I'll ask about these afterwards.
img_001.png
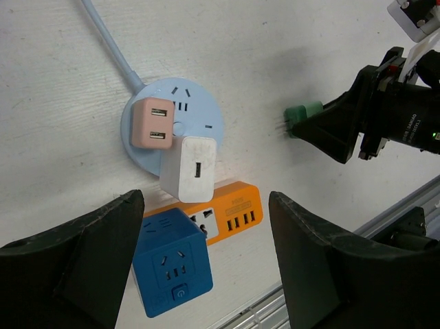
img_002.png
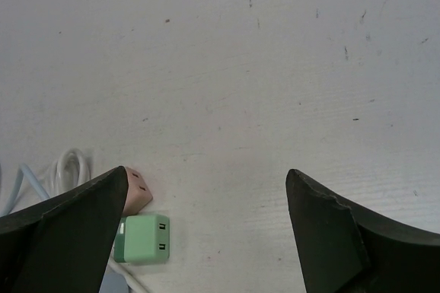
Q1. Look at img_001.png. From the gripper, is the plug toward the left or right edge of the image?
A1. Left.

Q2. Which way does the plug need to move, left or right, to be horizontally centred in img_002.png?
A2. Right.

